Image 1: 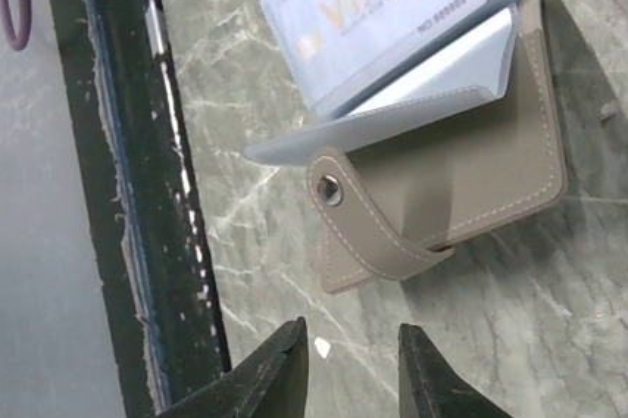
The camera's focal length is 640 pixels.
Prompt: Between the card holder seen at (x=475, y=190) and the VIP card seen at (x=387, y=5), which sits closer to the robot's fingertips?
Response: card holder

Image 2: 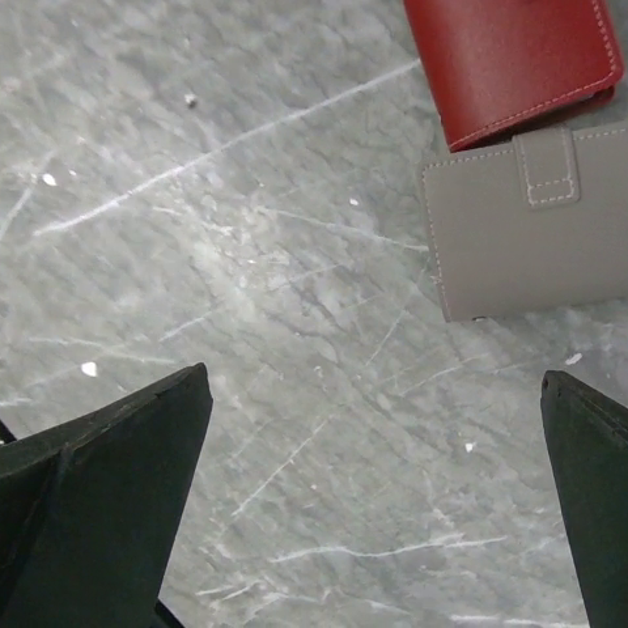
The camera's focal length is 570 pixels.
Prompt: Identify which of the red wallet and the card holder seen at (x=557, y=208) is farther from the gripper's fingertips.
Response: red wallet

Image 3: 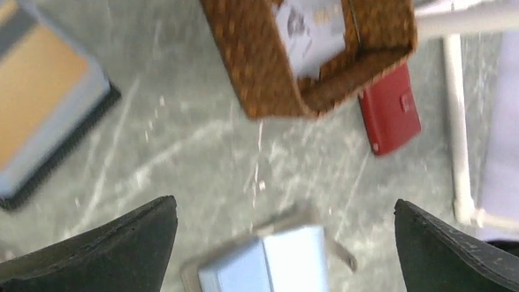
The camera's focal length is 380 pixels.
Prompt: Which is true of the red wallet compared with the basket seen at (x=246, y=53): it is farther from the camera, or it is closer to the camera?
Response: farther

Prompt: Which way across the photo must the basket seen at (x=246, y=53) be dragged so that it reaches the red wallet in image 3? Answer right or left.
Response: right

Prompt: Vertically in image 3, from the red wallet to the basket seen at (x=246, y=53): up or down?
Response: up

